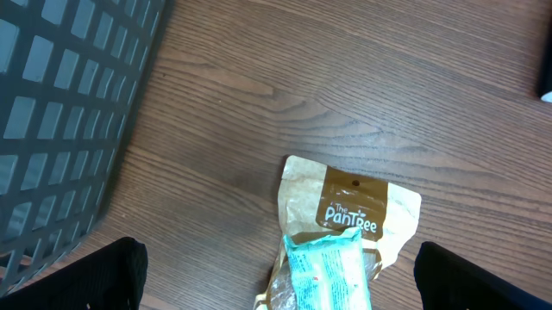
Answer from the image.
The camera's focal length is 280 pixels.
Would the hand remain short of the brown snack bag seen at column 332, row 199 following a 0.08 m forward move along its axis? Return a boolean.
True
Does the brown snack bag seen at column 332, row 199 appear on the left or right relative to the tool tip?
Right, no doubt.
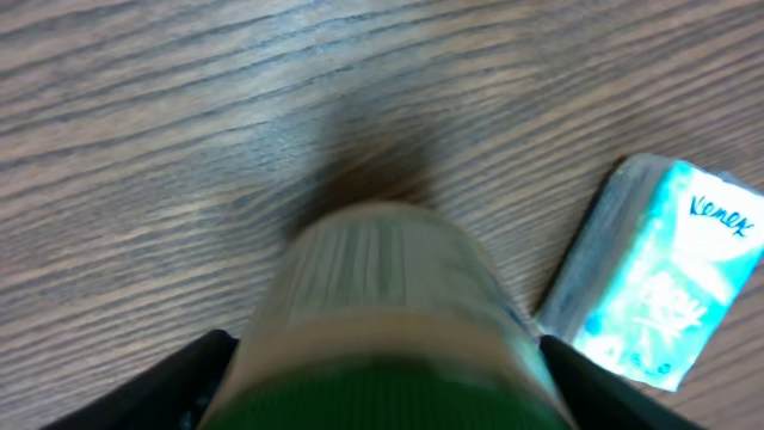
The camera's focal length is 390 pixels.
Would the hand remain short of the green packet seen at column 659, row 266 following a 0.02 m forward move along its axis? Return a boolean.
True
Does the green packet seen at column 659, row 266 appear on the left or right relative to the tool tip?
Right, no doubt.
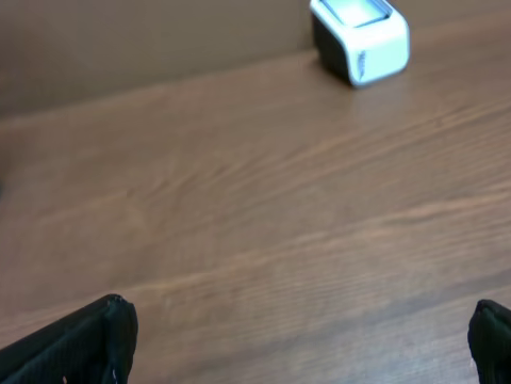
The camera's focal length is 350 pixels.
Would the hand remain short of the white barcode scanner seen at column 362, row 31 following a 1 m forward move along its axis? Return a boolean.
False
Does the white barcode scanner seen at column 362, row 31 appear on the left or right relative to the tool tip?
Right, no doubt.
